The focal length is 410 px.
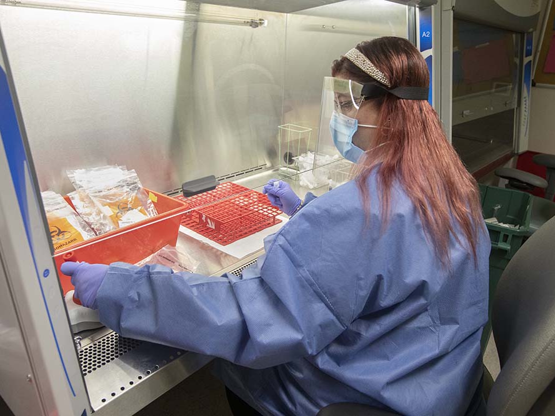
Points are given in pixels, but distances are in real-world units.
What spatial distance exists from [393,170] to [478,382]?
545 millimetres

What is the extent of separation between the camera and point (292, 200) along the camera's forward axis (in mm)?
1438

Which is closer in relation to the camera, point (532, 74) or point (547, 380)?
point (547, 380)

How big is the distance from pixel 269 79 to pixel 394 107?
922 mm

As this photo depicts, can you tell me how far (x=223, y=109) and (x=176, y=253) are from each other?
745 millimetres

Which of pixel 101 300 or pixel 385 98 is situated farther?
pixel 385 98

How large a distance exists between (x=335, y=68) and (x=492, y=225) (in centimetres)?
113

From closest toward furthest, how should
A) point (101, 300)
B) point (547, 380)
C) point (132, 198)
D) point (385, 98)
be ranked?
point (547, 380) < point (101, 300) < point (385, 98) < point (132, 198)

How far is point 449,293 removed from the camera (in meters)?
0.86

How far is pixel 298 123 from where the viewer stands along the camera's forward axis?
191cm

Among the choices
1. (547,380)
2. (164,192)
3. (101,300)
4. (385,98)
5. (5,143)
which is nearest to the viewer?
(5,143)

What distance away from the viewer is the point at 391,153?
93 cm

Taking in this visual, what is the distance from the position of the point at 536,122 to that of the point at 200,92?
2.95 metres

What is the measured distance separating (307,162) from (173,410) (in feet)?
4.06

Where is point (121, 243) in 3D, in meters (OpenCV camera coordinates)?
(-0.39, 0.09, 1.03)

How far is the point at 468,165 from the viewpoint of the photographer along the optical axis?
2.41 m

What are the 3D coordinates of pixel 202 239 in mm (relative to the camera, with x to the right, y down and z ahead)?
(-236, 100, 1301)

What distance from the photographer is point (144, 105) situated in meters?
1.40

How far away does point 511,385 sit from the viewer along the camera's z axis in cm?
71

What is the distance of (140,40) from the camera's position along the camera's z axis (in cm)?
134

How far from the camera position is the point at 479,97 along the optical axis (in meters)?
2.48

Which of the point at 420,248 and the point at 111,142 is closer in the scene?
the point at 420,248

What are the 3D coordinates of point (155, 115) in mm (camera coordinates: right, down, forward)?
(-426, -321, 1438)
